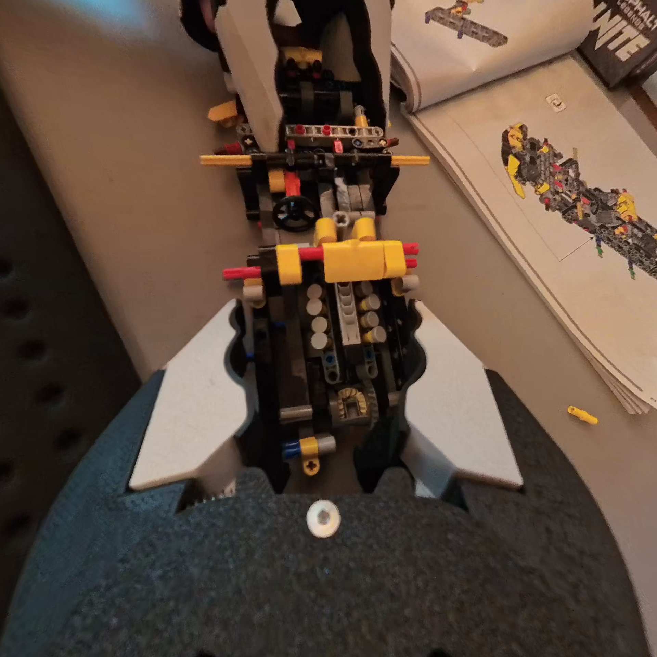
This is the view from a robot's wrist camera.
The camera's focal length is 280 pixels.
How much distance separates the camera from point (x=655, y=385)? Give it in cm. approx. 18.2 cm
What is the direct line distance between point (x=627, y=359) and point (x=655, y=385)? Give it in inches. approx. 0.8 in
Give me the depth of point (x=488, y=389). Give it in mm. approx. 80 mm
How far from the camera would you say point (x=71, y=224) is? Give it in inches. approx. 6.2 in
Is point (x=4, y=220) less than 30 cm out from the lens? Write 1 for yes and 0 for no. 1
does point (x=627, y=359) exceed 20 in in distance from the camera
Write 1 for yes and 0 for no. 0
